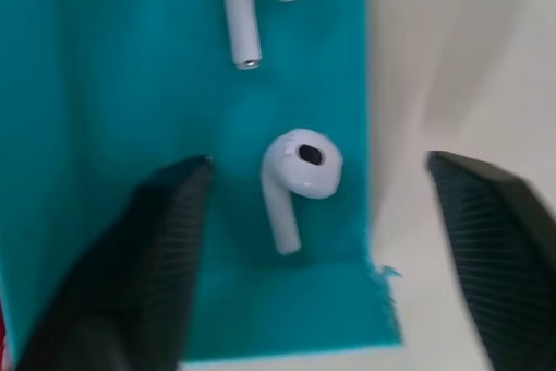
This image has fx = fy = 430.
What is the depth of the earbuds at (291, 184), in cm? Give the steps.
Physical size ~ 2.7 cm
Opposite edges: (269, 221), (323, 135)
Size in the image = sqrt((323 - 269)**2 + (221 - 135)**2) = 102 px
Depth = focal length * physical size / size in the image = 430 * 2.7 / 102 = 11.4 cm
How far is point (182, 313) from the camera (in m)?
0.074
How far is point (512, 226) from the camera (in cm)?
6.9
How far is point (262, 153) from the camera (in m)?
0.112
